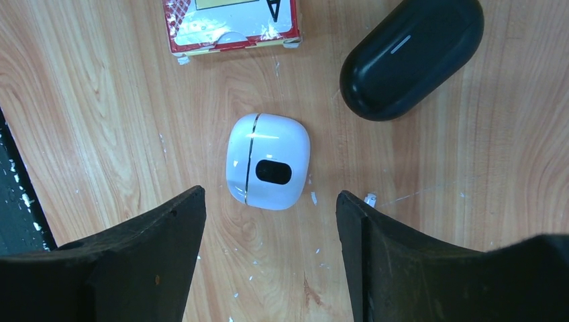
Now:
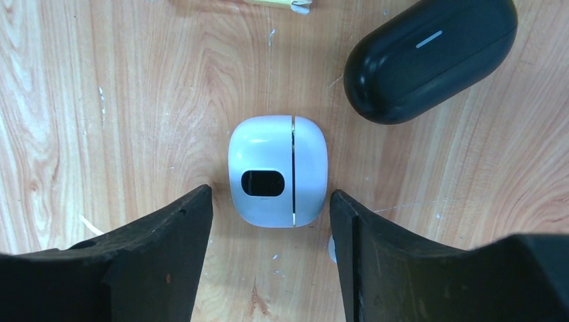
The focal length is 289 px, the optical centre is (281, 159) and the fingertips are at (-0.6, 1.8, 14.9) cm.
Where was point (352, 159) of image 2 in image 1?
[367, 156]
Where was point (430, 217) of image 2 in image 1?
[454, 197]
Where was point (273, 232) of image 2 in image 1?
[311, 228]
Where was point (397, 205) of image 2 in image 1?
[419, 190]
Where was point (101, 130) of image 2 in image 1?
[165, 165]
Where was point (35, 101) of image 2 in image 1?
[119, 152]
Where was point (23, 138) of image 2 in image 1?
[115, 180]
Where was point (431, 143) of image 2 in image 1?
[438, 129]
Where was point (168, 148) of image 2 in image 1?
[215, 171]
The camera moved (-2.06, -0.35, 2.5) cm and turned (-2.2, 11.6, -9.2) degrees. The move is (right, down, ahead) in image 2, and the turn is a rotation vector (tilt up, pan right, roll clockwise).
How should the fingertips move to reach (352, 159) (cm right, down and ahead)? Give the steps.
In image 1: (367, 156)
Lens distortion: small
With the camera's turn undone = (367, 156) rotated by (2.2, -11.6, 9.2) degrees = (307, 154)
Disparity in x = 307 - 352 = -45 px
Pixels from centre = 307 - 281 = 26 px
Depth = (focal length * move right - pixels from centre * move ahead) / disparity = (289 * (-2.06) - 26 * 2.5) / (-45) = (-595.34 - 65) / (-45) = -660.34 / (-45) = 14.7 cm
Right of the camera = (x - centre x) * depth / focal length = (352 - 281) * 14.7 / 289 = 3.6 cm
Down from the camera = (y - centre y) * depth / focal length = (159 - 159) * 14.7 / 289 = 0.0 cm
From the fingertips = (right, down, depth) - fingertips = (3.6, 0.0, 14.7) - (-0.6, 1.8, 14.9) = (4.2, -1.8, -0.2) cm
Between the fingers? maybe
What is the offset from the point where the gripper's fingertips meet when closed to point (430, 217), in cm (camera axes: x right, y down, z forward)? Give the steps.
In image 1: (454, 197)
Lens distortion: small
With the camera's turn undone = (454, 197) rotated by (2.2, -11.6, 9.2) degrees = (375, 203)
Disparity in x = 375 - 430 = -55 px
Pixels from centre = 375 - 281 = 94 px
Depth = (focal length * move right - pixels from centre * move ahead) / disparity = (289 * (-2.06) - 94 * 2.5) / (-55) = (-595.34 - 235) / (-55) = -830.34 / (-55) = 15.1 cm
Right of the camera = (x - centre x) * depth / focal length = (430 - 281) * 15.1 / 289 = 7.8 cm
Down from the camera = (y - centre y) * depth / focal length = (217 - 159) * 15.1 / 289 = 3.0 cm
From the fingertips = (right, down, depth) - fingertips = (7.8, 3.0, 15.1) - (-0.6, 1.8, 14.9) = (8.4, 1.2, 0.2) cm
Between the fingers? no
